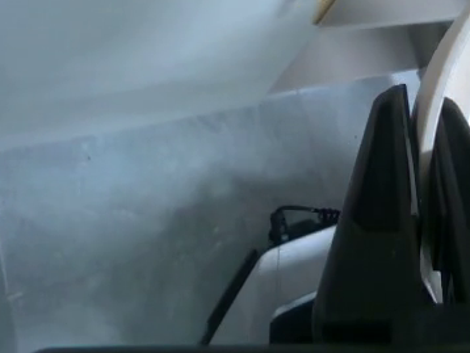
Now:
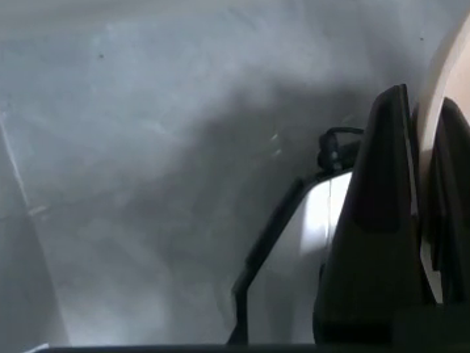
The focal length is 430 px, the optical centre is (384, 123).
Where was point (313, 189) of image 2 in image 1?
[264, 255]
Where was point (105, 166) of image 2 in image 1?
[82, 252]
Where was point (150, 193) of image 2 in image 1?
[120, 276]
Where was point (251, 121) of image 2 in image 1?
[212, 209]
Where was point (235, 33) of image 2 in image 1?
[202, 137]
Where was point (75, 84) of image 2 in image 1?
[63, 182]
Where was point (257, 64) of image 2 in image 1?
[219, 161]
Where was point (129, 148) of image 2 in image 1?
[105, 236]
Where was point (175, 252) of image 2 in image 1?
[138, 332]
